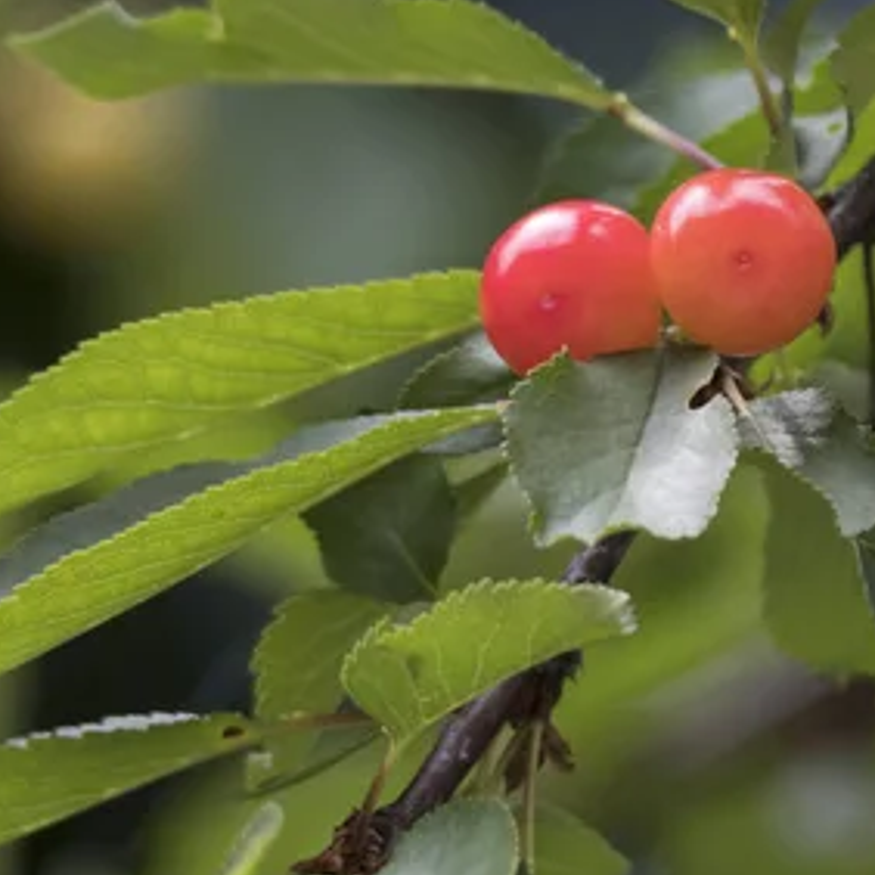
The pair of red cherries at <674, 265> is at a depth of 37.8 cm.
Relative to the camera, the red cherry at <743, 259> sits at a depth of 37.4 cm.
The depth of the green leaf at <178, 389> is 39.9 cm.
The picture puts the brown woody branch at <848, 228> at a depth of 40.9 cm.
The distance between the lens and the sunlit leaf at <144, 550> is 36.6 cm.
